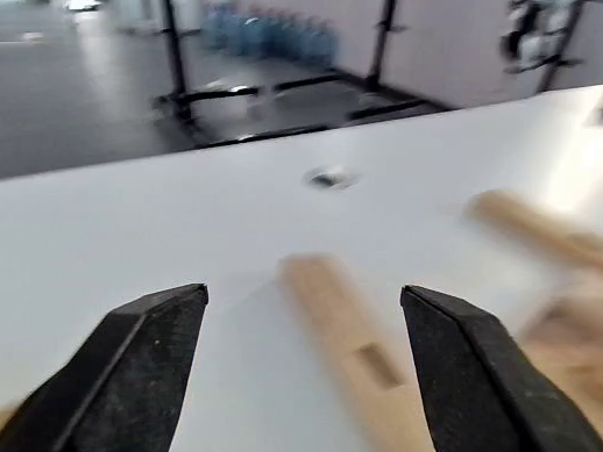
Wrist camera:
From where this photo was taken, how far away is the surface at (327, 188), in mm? 388
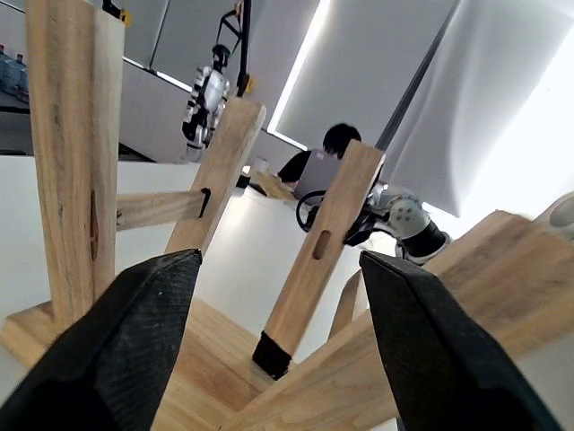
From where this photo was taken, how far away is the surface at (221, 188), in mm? 248
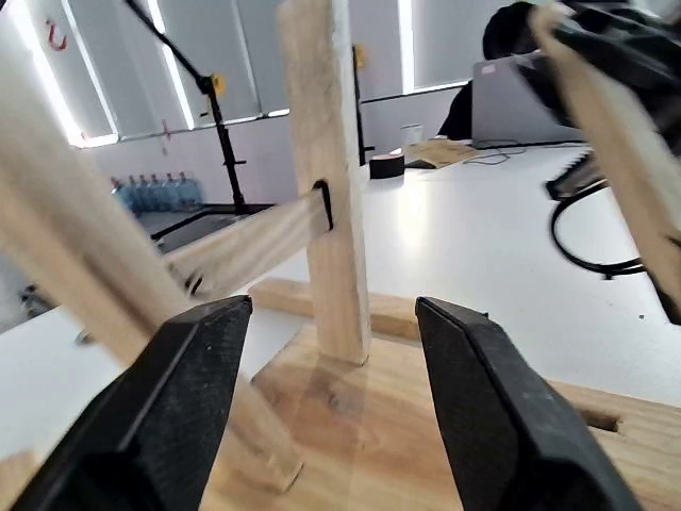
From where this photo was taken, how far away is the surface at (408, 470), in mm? 167
